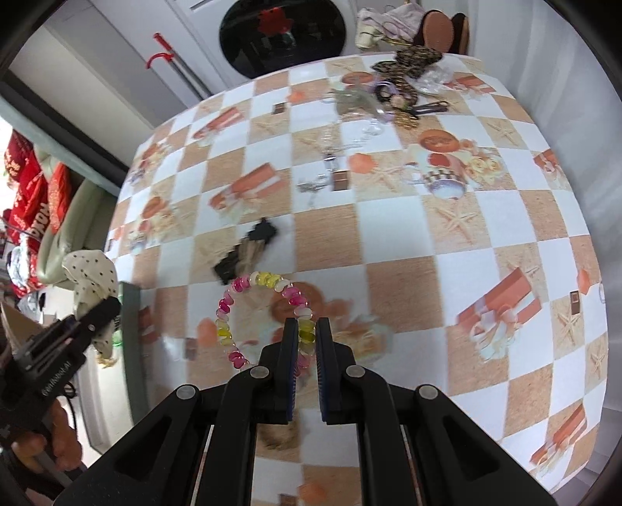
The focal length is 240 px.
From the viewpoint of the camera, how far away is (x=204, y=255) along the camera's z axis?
0.870 feet

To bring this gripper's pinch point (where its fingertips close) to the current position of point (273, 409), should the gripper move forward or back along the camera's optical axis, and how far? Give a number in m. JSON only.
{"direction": "back", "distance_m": 0.068}

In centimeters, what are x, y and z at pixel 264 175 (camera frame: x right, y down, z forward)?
(-4.8, -10.9, 27.3)

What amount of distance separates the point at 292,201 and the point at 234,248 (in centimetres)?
7.9

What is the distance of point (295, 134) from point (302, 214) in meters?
0.124

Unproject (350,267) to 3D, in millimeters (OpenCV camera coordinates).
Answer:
(41, 2, 214)

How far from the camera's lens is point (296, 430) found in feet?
0.599

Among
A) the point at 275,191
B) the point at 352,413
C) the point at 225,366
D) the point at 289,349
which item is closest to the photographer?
the point at 352,413

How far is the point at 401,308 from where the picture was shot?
191mm

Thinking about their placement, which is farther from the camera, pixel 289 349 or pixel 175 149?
pixel 175 149

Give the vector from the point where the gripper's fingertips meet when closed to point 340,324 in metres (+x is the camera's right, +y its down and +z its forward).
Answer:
(0.030, 0.015, 0.073)

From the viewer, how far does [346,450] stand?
0.165 m

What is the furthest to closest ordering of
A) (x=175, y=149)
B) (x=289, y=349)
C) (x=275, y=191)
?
1. (x=175, y=149)
2. (x=275, y=191)
3. (x=289, y=349)

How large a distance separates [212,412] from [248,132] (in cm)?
34.9

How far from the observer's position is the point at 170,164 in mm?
347

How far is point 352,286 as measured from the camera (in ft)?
0.683

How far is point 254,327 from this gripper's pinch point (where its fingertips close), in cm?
10.9

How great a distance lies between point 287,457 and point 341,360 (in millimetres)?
178

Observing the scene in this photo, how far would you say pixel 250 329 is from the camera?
8.79 inches

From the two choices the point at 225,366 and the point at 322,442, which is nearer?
the point at 322,442

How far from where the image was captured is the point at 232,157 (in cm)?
30.1

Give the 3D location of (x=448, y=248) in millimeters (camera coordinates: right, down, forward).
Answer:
(132, -15, 192)

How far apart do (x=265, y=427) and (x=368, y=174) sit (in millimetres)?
277

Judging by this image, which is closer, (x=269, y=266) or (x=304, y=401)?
(x=304, y=401)

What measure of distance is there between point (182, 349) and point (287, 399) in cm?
22.8

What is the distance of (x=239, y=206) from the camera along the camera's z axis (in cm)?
27.0

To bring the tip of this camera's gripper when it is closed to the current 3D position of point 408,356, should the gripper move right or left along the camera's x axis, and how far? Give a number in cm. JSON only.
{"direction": "right", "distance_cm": 8.6}
